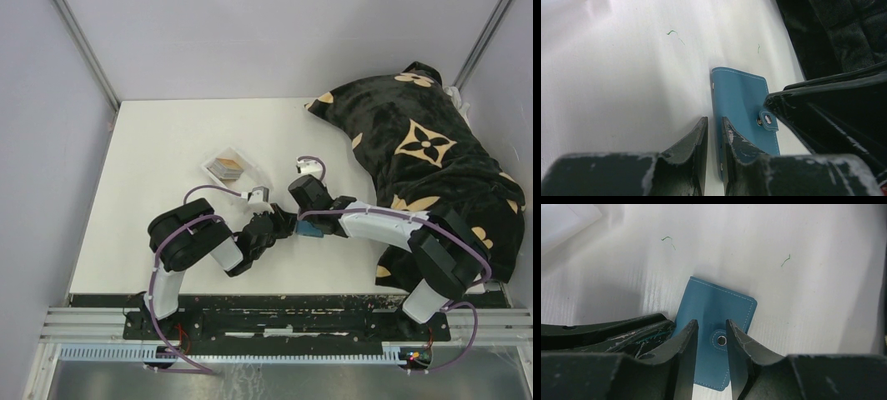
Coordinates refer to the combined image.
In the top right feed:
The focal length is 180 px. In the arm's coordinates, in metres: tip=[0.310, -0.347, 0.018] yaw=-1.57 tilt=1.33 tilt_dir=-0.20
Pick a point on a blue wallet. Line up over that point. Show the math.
Blue wallet: pixel (741, 98)
Going straight down, the gripper lands at: (706, 122)
Error right in the picture ≈ 0.028 m
Error up in the picture ≈ 0.026 m
Picture right, in the arm's axes = (cos(yaw), sin(yaw)) = (cos(-1.57), sin(-1.57)) = (0.001, -1.000)
Picture up, in the arm's axes = (-sin(yaw), cos(yaw)) = (1.000, 0.001)
Move = error right × picture right + error up × picture up = 0.028 × (0.001, -1.000) + 0.026 × (1.000, 0.001) = (0.026, -0.028) m
New position = tip + move = (0.310, -0.347) + (0.026, -0.028) = (0.336, -0.375) m
Length of the move = √(0.026² + (-0.028)²) = 0.038 m
Already lined up (within 0.02 m)? 0.038 ≥ 0.02, so no
